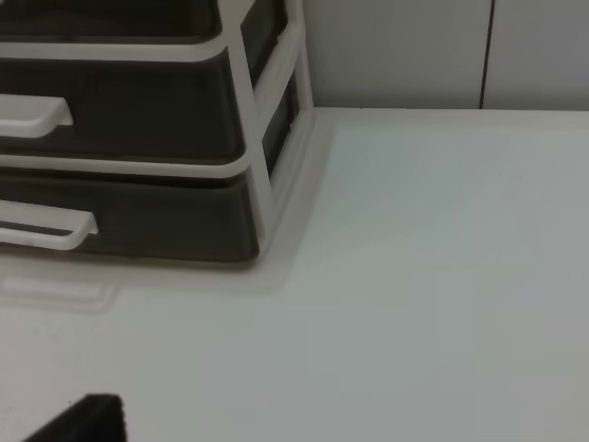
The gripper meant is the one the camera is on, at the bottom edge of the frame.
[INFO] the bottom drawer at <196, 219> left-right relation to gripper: left
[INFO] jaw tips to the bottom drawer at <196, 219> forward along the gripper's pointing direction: 34.7 centimetres
